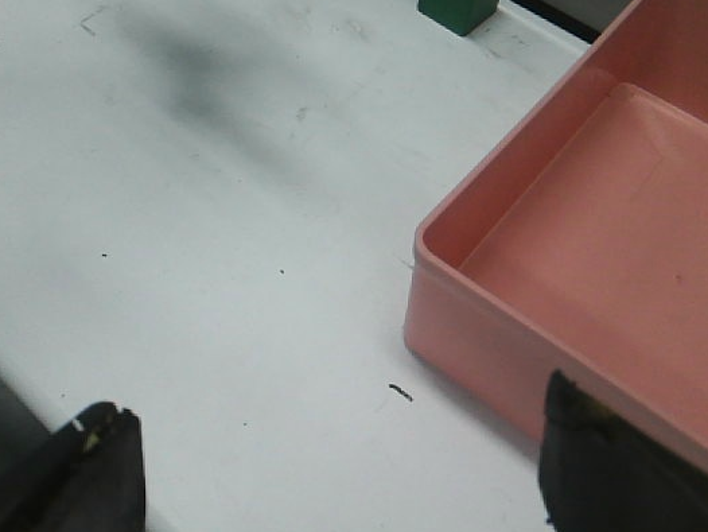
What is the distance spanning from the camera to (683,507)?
3.06 inches

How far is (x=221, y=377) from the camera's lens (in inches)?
14.32

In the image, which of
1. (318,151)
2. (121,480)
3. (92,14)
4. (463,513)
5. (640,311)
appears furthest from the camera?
(92,14)

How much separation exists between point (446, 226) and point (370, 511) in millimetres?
148

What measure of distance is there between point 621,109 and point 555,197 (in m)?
0.11

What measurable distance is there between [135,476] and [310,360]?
0.27 meters

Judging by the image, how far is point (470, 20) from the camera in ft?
1.74

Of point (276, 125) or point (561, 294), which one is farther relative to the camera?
point (276, 125)

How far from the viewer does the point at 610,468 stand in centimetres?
9.2

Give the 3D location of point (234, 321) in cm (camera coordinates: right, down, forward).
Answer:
(-6.9, 3.2, 38.3)

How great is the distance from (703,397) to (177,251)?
1.041ft

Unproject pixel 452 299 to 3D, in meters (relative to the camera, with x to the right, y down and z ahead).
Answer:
(0.046, 0.016, 0.309)

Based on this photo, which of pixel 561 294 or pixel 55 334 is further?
pixel 561 294

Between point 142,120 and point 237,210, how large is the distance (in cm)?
10.3

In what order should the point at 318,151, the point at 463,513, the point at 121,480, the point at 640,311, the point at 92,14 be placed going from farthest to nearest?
the point at 92,14
the point at 318,151
the point at 640,311
the point at 463,513
the point at 121,480

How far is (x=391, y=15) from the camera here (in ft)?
1.80

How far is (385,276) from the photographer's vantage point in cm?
41.2

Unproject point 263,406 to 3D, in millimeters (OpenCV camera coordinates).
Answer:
(-49, 76, 358)

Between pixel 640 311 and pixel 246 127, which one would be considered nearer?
pixel 640 311

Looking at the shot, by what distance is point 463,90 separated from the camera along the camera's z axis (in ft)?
1.67

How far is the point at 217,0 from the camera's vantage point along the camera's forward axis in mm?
534

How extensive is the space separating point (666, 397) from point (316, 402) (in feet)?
0.65

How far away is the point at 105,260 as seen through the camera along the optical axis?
1.294 ft
